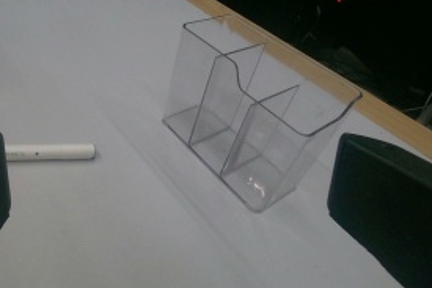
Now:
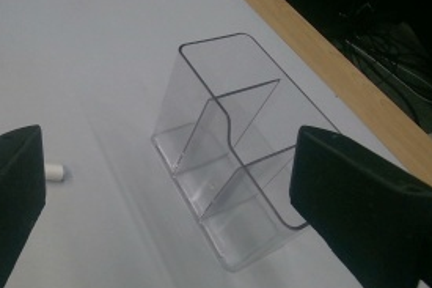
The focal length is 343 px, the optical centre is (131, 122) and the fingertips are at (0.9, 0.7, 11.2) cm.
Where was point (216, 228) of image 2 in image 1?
[236, 180]
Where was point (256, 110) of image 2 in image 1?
[255, 64]
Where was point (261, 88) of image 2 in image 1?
[254, 49]
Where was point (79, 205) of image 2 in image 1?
[112, 176]
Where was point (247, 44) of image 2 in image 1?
[234, 21]
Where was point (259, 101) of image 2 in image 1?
[255, 58]
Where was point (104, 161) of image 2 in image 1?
[125, 141]
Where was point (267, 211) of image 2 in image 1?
[285, 133]
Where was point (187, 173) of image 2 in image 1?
[201, 143]
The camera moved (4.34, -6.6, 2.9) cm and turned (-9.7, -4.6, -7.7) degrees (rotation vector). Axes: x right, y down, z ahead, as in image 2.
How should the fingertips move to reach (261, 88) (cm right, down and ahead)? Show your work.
Same point in image 1: (254, 49)
Lens distortion: small
Without the rotation = (254, 49) rotated by (9.7, 4.6, 7.7) degrees = (307, 3)
Shift in y = 3 - 88 = -85 px
Pixels from centre = 3 - 122 = -119 px
Depth = (focal length * move down - pixels from centre * move ahead) / shift = (343 * (-6.6) - (-119) * 2.9) / (-85) = (-2263.8 - (-345.1)) / (-85) = -1918.7 / (-85) = 22.6 cm
Right of the camera = (x - centre x) * depth / focal length = (261 - 131) * 22.6 / 343 = 8.6 cm
Down from the camera = (y - centre y) * depth / focal length = (88 - 122) * 22.6 / 343 = -2.2 cm
Offset = (right, down, depth) - fingertips = (8.6, -2.2, 22.6) - (0.9, 0.7, 11.2) = (7.7, -2.9, 11.4) cm
Between the fingers? no
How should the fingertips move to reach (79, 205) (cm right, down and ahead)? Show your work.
Same point in image 1: (112, 176)
Lens distortion: small
Without the rotation = (112, 176) rotated by (9.7, 4.6, 7.7) degrees = (137, 116)
Shift in y = 116 - 205 = -89 px
Pixels from centre = 116 - 122 = -6 px
Depth = (focal length * move down - pixels from centre * move ahead) / shift = (343 * (-6.6) - (-6) * 2.9) / (-89) = (-2263.8 - (-17.4)) / (-89) = -2246.4 / (-89) = 25.2 cm
Right of the camera = (x - centre x) * depth / focal length = (79 - 131) * 25.2 / 343 = -3.8 cm
Down from the camera = (y - centre y) * depth / focal length = (205 - 122) * 25.2 / 343 = 6.1 cm
Offset = (right, down, depth) - fingertips = (-3.8, 6.1, 25.2) - (0.9, 0.7, 11.2) = (-4.7, 5.4, 14.0) cm
Between the fingers? no
